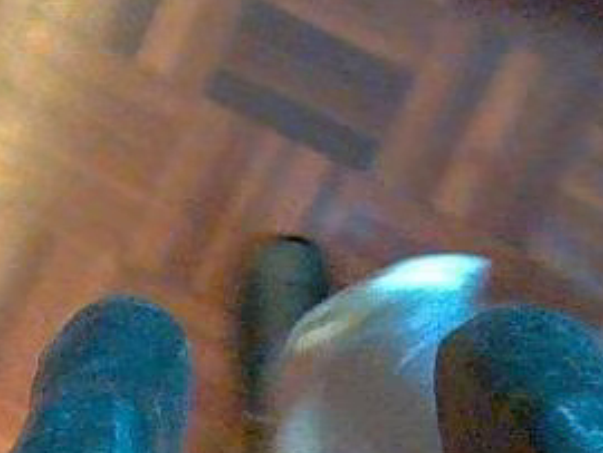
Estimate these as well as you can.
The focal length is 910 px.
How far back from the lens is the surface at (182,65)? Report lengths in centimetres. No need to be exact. Roughly 62 cm
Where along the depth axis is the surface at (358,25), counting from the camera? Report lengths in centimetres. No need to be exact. Roughly 62 cm
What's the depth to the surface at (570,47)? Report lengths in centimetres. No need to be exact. Roughly 63 cm
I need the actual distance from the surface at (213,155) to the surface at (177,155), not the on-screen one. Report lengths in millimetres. Roughly 25 mm
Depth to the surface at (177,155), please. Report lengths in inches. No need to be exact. Roughly 25 in
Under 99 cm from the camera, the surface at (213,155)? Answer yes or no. Yes
